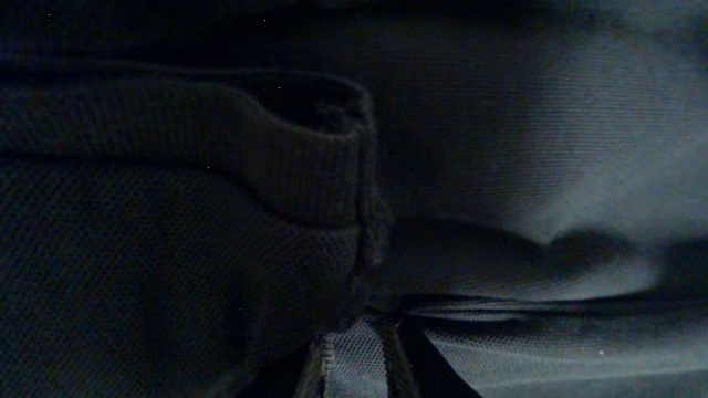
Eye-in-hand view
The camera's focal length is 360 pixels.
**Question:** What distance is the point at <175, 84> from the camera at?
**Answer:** About 6.8 cm

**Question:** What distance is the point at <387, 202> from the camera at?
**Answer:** About 9.5 cm

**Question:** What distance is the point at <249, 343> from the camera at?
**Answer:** About 8.5 cm

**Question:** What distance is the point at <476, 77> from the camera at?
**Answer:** About 8.6 cm

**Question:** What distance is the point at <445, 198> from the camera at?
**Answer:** About 9.6 cm

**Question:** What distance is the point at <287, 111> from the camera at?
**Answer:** About 7.9 cm

